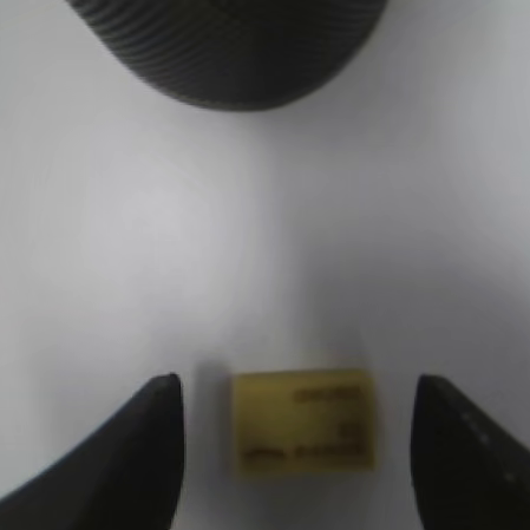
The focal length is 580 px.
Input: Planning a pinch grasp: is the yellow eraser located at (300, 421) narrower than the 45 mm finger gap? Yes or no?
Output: yes
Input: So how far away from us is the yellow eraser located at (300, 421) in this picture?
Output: around 13.8 cm
